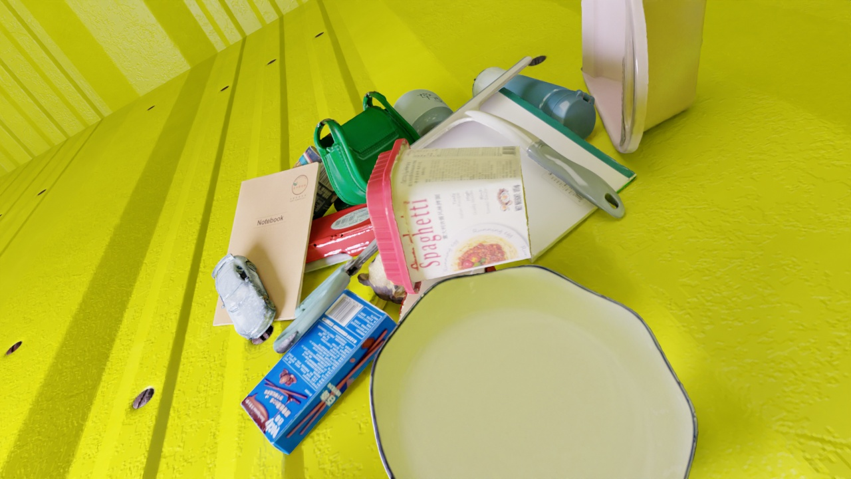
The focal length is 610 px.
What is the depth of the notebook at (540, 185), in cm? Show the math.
Opposite edges: (467, 111), (577, 225)
Actual span parallel to the image plane ≈ 17.5 cm
Span in the image = √((577 − 467)² + (225 − 111)²) = 158 px
Depth = focal length × actual span ÷ span in the image = 610 × 17.5 ÷ 158 = 67.6 cm
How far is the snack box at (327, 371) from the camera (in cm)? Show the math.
Opposite edges: (375, 306), (262, 433)
Actual span parallel to the image plane ≈ 16.7 cm
Span in the image = √((375 − 262)² + (433 − 306)²) = 170 px
Depth = focal length × actual span ÷ span in the image = 610 × 16.7 ÷ 170 = 59.9 cm
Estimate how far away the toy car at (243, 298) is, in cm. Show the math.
Opposite edges: (224, 255), (265, 340)
Actual span parallel to the image plane ≈ 11.5 cm
Span in the image = √((265 − 224)² + (340 − 255)²) = 94 px
Depth = focal length × actual span ÷ span in the image = 610 × 11.5 ÷ 94 = 74.6 cm
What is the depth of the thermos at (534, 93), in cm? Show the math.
Opposite edges: (477, 75), (595, 121)
Actual span parallel to the image plane ≈ 16.6 cm
Span in the image = √((595 − 477)² + (121 − 75)²) = 127 px
Depth = focal length × actual span ÷ span in the image = 610 × 16.6 ÷ 127 = 79.7 cm
